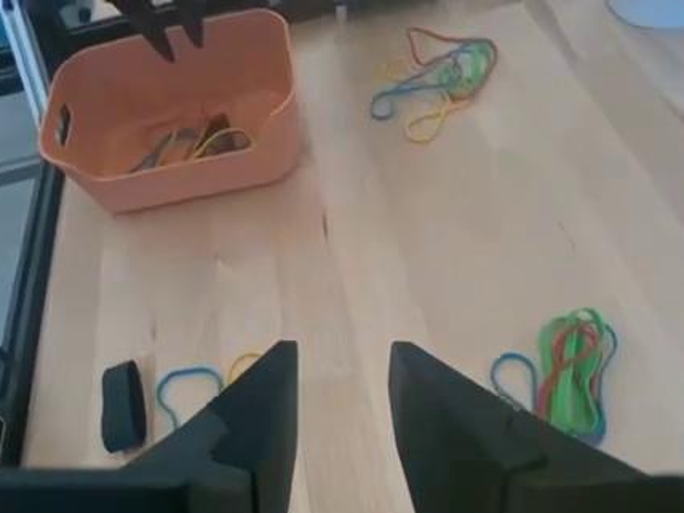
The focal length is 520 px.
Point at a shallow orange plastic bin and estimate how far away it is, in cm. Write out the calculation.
Pixel: (130, 96)
Endpoints: (39, 140), (293, 89)
Size in pixels = √((293 - 39)² + (140 - 89)²) = 259 px
Actual size ≈ 22.5 cm
Distance from the camera = focal length · actual size / size in pixels = 520 · 22.5 / 259 = 45.2 cm
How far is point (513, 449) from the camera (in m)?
0.062
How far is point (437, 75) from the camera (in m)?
0.476
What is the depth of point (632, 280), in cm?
33.6
